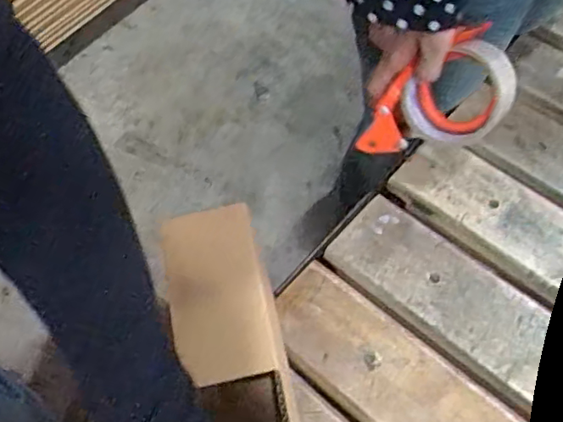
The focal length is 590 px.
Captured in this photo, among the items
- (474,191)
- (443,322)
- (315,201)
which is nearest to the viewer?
(443,322)

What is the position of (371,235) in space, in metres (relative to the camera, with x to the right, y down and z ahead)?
(0.089, 0.024, 0.578)

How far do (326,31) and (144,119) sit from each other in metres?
0.464

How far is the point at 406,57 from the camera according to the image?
0.465 meters

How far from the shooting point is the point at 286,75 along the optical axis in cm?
137.9

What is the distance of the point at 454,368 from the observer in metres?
0.510

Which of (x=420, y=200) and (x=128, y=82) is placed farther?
(x=128, y=82)

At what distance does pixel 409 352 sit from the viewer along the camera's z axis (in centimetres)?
51.6

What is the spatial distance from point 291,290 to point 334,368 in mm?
82

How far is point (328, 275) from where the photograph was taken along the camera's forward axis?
559 millimetres

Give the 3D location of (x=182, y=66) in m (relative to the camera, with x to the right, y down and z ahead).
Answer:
(-0.248, -0.363, 1.480)

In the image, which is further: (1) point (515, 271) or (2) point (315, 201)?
(2) point (315, 201)

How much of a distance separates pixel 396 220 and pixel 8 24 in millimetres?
397

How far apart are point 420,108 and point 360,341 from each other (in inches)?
8.31

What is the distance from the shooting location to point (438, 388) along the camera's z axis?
19.67 inches

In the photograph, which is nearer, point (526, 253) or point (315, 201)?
point (526, 253)

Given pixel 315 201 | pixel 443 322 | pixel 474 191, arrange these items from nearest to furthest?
pixel 443 322, pixel 474 191, pixel 315 201

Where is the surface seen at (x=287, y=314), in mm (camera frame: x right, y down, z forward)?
(5, 95, 542)

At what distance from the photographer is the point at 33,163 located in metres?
0.323

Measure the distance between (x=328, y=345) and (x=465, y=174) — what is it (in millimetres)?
221

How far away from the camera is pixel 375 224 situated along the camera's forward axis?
58.2 cm

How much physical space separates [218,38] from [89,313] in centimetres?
119.2

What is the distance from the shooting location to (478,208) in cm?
57.7
